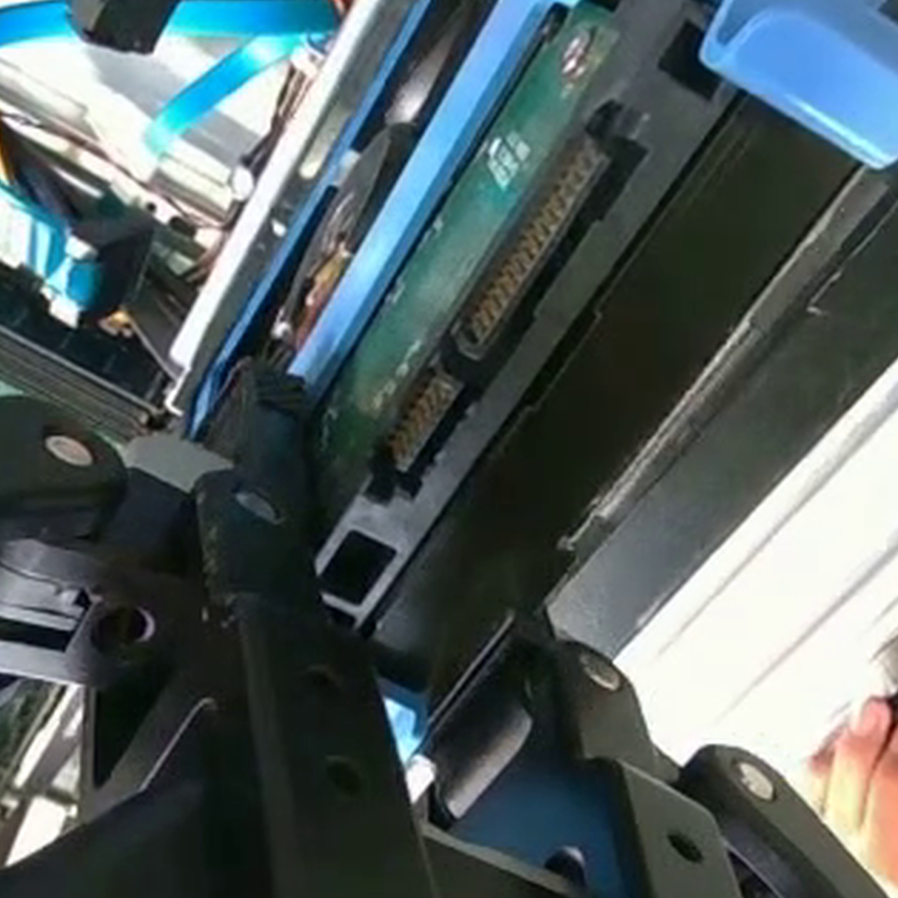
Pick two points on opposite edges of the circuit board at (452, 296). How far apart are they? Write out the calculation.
Physical span: about 6.0 cm
Endpoints: (325, 504), (615, 33)
Span in the image = sqrt((615 - 325)^2 + (504 - 33)^2) = 553 px
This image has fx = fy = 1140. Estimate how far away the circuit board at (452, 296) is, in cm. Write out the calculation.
Distance from the camera = focal length * physical span / span in the image = 1140 * 6.0 / 553 = 12.4 cm
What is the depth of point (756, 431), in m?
0.193
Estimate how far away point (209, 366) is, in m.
0.223
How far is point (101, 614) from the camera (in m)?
0.104
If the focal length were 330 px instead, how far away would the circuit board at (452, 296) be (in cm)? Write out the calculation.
Distance from the camera = focal length * physical span / span in the image = 330 * 6.0 / 553 = 3.6 cm
